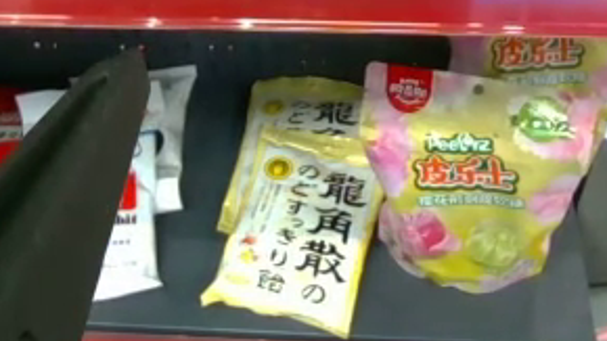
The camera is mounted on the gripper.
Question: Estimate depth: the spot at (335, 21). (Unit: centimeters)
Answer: 26.2 centimeters

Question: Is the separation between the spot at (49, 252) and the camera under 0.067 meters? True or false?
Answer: False

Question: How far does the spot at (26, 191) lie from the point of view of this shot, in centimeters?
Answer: 9.4 centimeters

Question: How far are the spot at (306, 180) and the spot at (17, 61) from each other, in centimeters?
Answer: 37.8 centimeters

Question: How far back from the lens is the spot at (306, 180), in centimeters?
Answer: 65.8 centimeters

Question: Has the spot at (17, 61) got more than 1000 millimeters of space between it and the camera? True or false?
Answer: False

